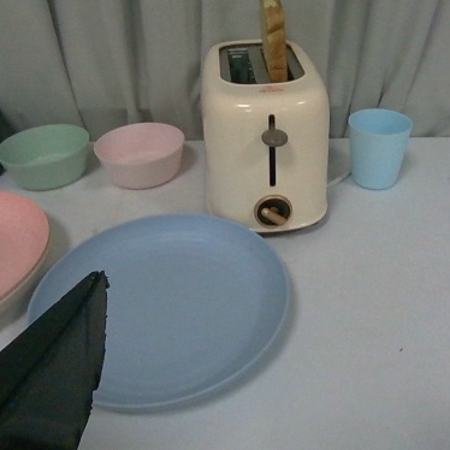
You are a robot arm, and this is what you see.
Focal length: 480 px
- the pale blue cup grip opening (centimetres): 6.5
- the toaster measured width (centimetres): 12.5
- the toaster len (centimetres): 18.5
